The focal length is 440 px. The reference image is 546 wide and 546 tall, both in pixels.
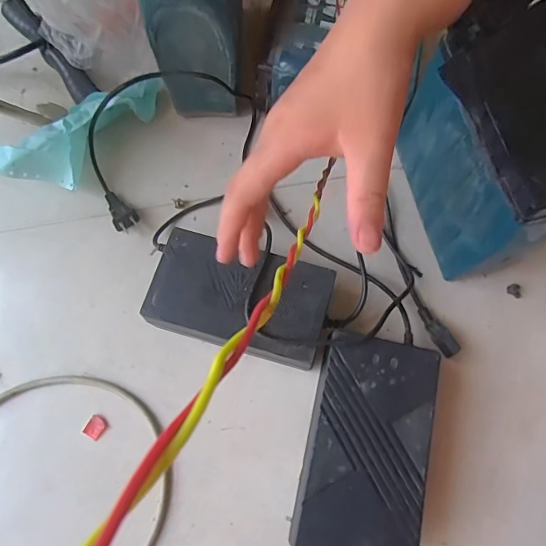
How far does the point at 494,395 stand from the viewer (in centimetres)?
41.9

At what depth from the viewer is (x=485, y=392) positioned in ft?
1.376

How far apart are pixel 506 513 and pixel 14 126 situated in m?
0.637

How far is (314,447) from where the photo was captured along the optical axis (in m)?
0.357

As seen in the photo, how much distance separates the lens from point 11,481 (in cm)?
39.7

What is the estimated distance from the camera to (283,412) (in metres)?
0.417

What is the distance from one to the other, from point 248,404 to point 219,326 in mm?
88

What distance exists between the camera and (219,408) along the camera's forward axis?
422mm

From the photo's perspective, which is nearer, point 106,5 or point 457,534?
point 457,534

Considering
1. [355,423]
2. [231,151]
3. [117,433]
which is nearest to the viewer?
[355,423]

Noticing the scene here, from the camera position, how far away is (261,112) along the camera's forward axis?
0.519 meters

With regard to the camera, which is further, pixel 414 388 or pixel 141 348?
pixel 141 348

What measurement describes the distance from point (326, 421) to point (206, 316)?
138 mm

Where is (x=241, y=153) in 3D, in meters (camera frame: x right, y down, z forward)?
(-0.036, -0.138, 0.508)

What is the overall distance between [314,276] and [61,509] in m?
0.309

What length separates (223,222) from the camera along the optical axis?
254 millimetres

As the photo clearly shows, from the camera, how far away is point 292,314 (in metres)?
0.393

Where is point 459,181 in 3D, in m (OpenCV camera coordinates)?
(0.163, -0.080, 0.380)

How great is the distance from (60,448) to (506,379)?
43.1 centimetres

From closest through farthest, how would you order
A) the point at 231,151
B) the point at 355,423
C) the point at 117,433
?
the point at 355,423, the point at 117,433, the point at 231,151

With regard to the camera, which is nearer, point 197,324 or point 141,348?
point 197,324

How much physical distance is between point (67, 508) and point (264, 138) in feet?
1.210

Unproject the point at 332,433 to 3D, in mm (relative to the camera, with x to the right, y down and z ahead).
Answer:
(50, 133, 361)
